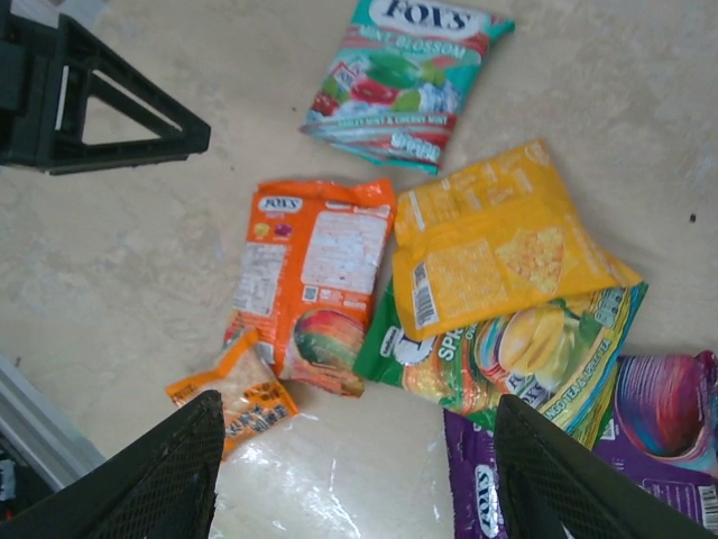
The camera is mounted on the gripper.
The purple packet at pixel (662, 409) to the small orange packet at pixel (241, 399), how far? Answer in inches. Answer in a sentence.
As the crow flies, the purple packet at pixel (662, 409) to the small orange packet at pixel (241, 399) is 11.3 inches.

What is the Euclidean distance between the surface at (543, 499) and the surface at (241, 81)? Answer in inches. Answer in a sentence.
The estimated distance from the surface at (241, 81) to the surface at (543, 499) is 18.2 inches.

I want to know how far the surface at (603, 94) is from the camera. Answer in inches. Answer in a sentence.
The camera's distance to the surface at (603, 94) comes out to 13.4 inches.

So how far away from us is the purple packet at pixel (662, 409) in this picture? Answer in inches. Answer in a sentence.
Relative to the camera, the purple packet at pixel (662, 409) sits at a depth of 10.3 inches.

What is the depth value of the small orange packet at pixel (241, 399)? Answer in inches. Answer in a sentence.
The small orange packet at pixel (241, 399) appears at a camera distance of 13.7 inches.

